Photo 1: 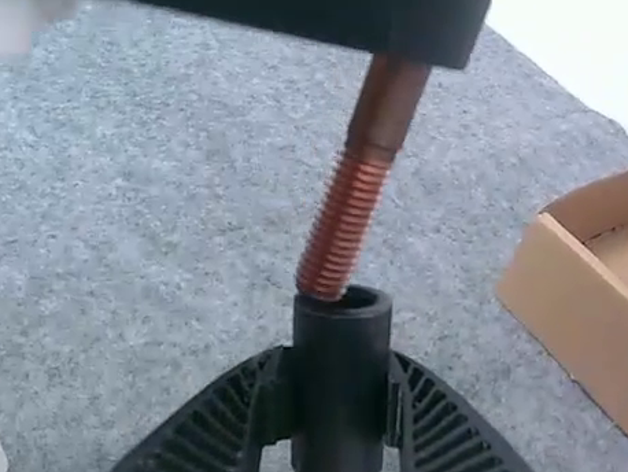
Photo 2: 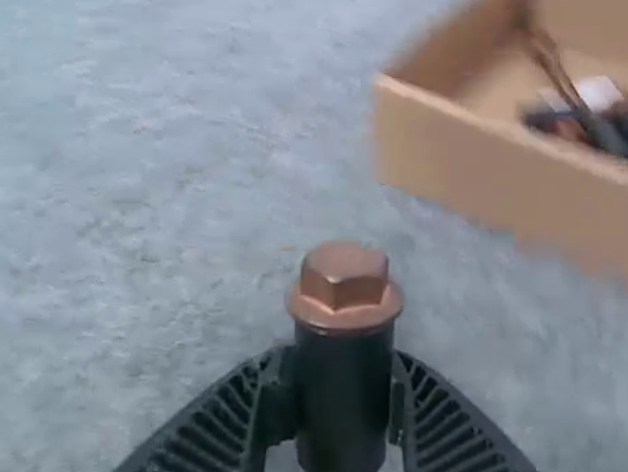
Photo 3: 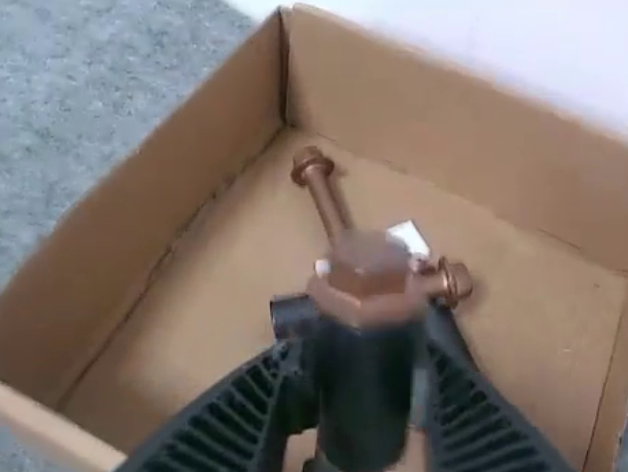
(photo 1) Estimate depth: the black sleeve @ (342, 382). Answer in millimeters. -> 122mm.
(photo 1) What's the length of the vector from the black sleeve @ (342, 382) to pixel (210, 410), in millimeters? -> 27mm.
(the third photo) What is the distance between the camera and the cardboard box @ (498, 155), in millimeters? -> 261mm.
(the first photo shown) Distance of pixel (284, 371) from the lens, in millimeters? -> 125mm.
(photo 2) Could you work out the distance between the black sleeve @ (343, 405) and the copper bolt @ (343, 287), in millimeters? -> 25mm.
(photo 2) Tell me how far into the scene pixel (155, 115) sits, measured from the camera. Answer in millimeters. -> 406mm.
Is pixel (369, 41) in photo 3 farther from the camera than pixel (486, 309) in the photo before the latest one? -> Nope.
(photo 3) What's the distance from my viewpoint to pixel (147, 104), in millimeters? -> 313mm.
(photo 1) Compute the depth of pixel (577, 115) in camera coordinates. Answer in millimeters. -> 514mm.
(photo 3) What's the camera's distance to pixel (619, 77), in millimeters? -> 269mm.
